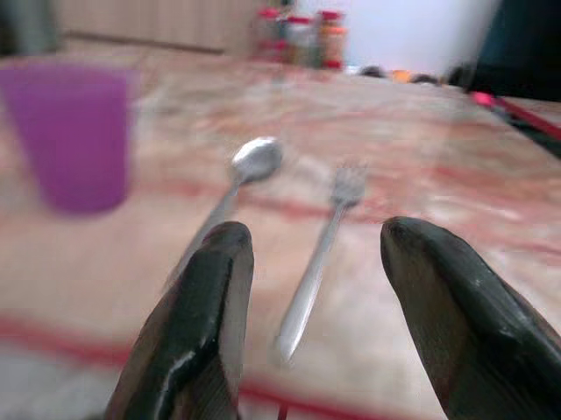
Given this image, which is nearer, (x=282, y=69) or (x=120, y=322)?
(x=120, y=322)

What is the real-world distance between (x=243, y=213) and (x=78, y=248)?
0.318 feet

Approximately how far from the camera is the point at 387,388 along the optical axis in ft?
0.457

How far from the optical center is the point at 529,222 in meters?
0.281

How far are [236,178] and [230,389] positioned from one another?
22.0 centimetres

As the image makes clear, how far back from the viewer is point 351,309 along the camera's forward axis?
0.171m

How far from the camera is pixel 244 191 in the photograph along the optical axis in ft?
0.859

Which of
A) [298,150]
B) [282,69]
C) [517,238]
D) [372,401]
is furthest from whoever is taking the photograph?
[282,69]

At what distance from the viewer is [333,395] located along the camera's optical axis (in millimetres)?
135

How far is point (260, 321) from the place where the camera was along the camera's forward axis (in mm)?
158

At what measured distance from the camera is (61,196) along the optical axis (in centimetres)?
20.4

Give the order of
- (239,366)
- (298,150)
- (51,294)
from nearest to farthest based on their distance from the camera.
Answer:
1. (239,366)
2. (51,294)
3. (298,150)

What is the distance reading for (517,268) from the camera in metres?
0.222

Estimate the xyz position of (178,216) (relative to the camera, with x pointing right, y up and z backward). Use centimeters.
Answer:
(-6.4, -0.6, -22.5)

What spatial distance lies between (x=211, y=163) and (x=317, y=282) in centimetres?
15.9

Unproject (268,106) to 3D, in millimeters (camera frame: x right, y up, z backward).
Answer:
(-16, 142, -500)

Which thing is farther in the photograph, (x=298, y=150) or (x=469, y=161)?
(x=469, y=161)

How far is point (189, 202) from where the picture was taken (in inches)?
9.46

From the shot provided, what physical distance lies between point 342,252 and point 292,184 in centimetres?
8.8

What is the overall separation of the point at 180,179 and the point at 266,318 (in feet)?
0.476

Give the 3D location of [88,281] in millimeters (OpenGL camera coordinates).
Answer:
(-91, -36, -170)

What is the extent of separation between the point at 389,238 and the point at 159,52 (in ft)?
2.702
